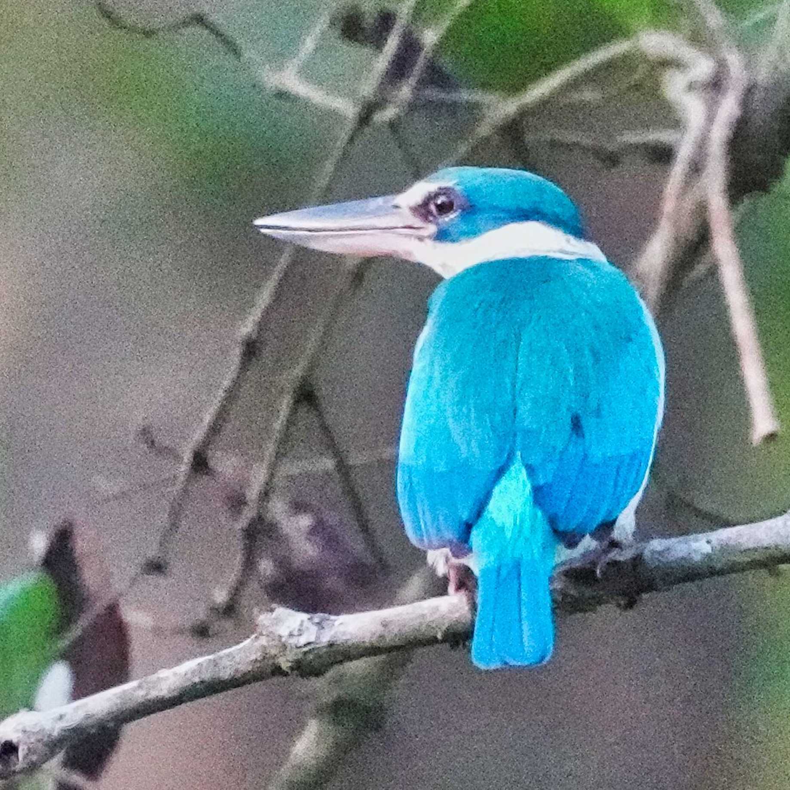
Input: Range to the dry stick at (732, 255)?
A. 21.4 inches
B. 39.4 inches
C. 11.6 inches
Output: A. 21.4 inches
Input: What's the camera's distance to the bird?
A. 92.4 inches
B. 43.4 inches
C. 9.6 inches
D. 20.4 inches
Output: D. 20.4 inches
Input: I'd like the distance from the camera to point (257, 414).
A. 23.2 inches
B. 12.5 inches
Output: A. 23.2 inches
